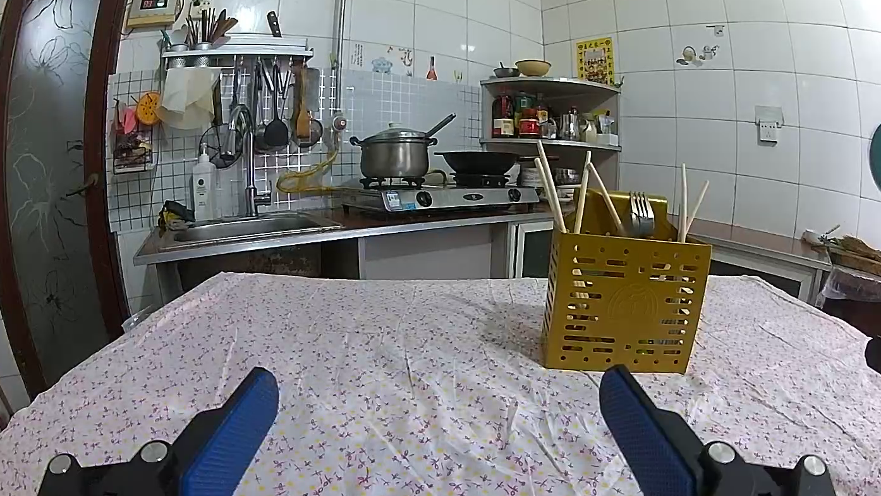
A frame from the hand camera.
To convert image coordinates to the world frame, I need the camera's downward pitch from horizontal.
~13°
